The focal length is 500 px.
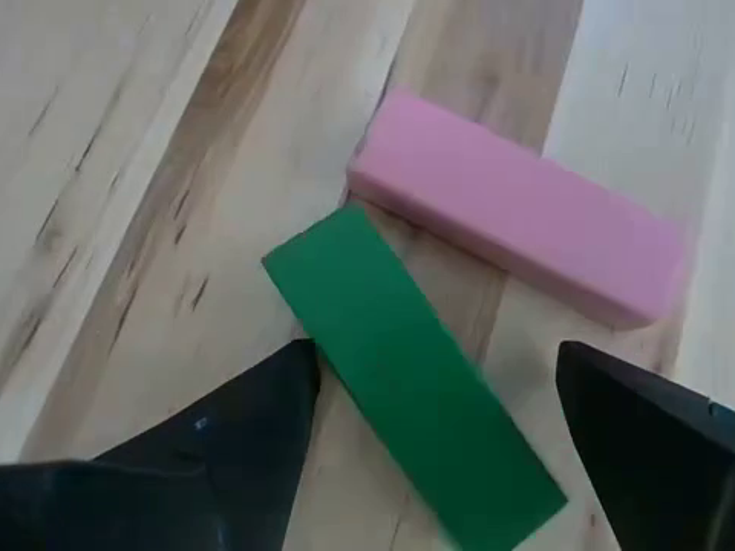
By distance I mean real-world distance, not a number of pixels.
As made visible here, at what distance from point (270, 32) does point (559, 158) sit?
7.1cm

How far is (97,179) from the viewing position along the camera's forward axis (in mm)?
108

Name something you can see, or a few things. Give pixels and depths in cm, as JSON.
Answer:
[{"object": "green block", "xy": [412, 375], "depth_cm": 8.9}, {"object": "pink block", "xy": [519, 222], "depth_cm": 9.2}]

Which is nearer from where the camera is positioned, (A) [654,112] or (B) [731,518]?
(B) [731,518]

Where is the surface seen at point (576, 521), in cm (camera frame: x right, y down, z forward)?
(4.1, 4.9, 9.5)

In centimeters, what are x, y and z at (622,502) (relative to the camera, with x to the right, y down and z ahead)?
(4.3, 3.8, 8.1)

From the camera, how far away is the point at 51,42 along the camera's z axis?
0.373 feet

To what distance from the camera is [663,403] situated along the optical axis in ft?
0.24

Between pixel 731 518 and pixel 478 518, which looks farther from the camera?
pixel 478 518

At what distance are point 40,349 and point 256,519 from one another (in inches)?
2.31

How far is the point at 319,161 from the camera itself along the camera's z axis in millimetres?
109

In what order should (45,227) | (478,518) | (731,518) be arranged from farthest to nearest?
(45,227) > (478,518) > (731,518)

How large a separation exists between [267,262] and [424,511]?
5.7 centimetres

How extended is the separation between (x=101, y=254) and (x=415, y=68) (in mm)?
79

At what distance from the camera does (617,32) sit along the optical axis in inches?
4.52

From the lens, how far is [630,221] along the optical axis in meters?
0.09

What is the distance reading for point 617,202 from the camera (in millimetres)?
92

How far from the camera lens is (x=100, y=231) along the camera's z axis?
106mm
